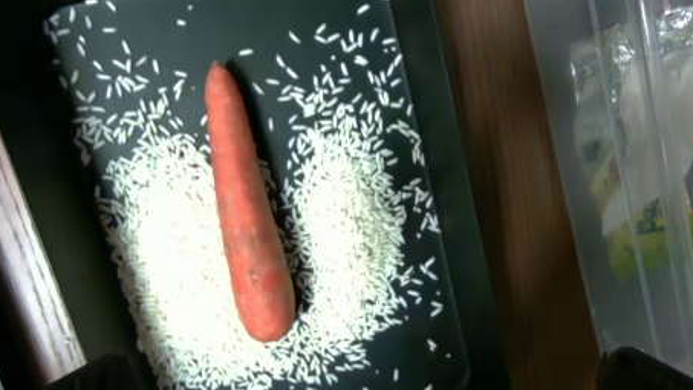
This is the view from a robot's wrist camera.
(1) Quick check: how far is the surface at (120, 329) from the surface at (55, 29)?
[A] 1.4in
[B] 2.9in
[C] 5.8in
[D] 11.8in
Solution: [C] 5.8in
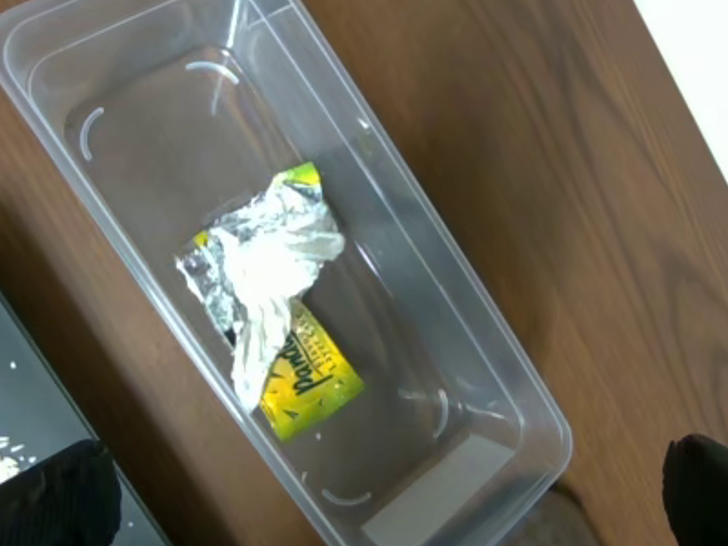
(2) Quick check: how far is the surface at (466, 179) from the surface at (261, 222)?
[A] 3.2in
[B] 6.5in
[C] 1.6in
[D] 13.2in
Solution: [B] 6.5in
